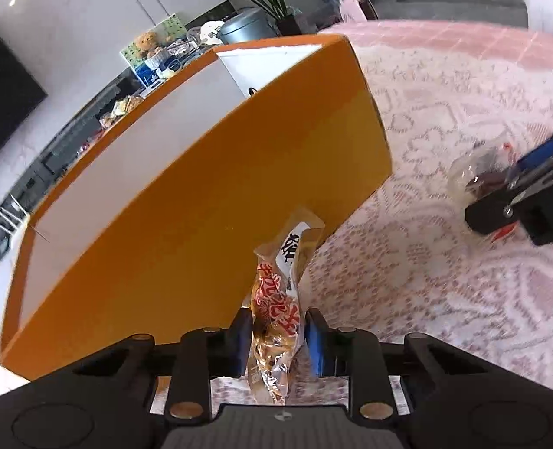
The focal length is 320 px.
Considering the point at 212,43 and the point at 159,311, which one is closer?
the point at 159,311

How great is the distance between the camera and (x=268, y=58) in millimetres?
251

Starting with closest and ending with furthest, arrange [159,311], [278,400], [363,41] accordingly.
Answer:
[278,400], [159,311], [363,41]

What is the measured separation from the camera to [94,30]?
4.282 ft

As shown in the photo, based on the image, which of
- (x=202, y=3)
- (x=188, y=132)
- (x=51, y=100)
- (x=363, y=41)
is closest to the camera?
(x=188, y=132)

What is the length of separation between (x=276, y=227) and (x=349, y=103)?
90 millimetres

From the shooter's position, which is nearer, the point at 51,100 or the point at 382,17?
the point at 51,100

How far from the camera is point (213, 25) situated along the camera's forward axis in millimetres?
1522

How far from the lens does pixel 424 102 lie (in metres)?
0.28

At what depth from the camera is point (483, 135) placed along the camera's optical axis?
0.718 feet

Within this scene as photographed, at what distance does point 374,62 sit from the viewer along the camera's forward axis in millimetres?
380

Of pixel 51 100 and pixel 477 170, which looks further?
pixel 51 100

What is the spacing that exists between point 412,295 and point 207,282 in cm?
12.1

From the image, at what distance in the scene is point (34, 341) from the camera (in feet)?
0.45

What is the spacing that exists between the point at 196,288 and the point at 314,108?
0.13m

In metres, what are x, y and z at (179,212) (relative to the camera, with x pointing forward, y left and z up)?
(0.159, 0.049, 0.007)

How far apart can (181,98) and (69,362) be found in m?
0.28

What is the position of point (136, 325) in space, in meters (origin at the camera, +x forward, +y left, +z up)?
(0.172, 0.083, -0.059)

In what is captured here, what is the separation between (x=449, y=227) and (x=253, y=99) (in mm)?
142

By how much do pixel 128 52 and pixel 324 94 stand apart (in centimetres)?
177.9

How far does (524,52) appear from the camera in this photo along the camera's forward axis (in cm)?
26.1

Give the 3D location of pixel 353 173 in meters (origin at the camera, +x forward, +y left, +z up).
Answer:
(0.216, -0.053, 0.035)

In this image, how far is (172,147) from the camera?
0.35 metres
